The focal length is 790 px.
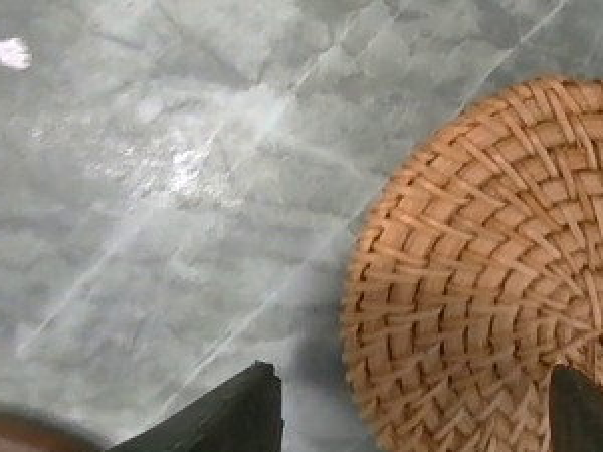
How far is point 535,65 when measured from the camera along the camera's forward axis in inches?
5.46

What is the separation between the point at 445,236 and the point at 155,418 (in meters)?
0.07

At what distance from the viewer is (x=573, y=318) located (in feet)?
0.47

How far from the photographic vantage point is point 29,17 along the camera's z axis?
152 millimetres

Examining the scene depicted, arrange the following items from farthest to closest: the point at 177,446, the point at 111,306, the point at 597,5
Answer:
1. the point at 111,306
2. the point at 597,5
3. the point at 177,446

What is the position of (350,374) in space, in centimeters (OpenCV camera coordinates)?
(1.0, 2.9, 15.4)

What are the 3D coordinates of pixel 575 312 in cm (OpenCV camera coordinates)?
(5.1, 1.6, 14.2)

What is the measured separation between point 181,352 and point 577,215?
0.08 meters

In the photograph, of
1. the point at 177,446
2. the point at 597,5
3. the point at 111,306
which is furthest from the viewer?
the point at 111,306

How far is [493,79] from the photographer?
0.14 m

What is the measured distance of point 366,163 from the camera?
14.9cm

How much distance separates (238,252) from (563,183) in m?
0.06

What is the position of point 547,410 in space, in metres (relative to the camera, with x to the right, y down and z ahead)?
(0.049, 0.037, 0.149)

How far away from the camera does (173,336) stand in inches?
6.52

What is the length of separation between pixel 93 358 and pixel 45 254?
0.077ft

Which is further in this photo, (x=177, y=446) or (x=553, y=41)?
(x=553, y=41)

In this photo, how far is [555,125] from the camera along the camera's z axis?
13.6 centimetres

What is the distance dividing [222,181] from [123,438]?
6.2 cm

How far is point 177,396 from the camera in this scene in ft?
0.56

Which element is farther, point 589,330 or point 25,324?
point 25,324

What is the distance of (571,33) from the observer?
0.14 metres

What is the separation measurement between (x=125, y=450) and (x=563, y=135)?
0.09m
